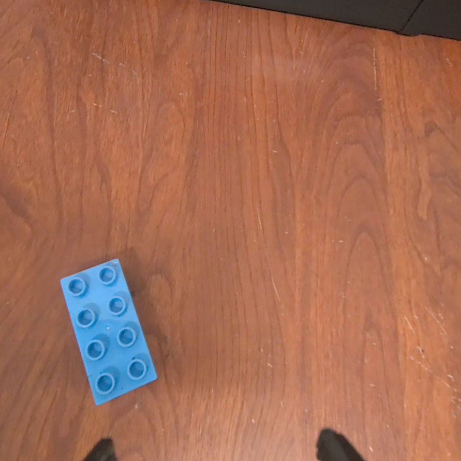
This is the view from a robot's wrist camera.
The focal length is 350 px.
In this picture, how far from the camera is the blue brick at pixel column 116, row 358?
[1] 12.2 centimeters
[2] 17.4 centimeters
[2]

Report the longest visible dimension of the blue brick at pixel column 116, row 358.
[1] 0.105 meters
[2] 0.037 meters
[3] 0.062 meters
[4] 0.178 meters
[3]

